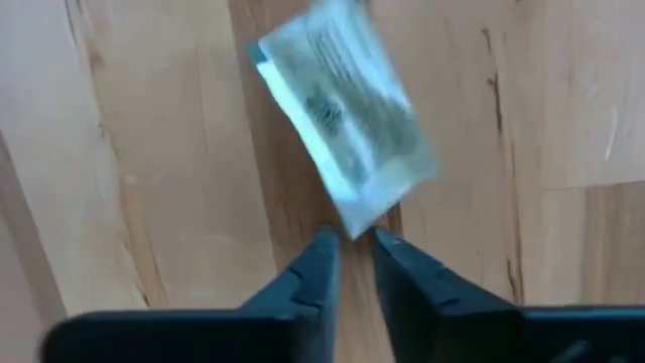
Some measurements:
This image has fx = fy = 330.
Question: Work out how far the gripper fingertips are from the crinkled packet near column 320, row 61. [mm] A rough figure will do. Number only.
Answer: 57

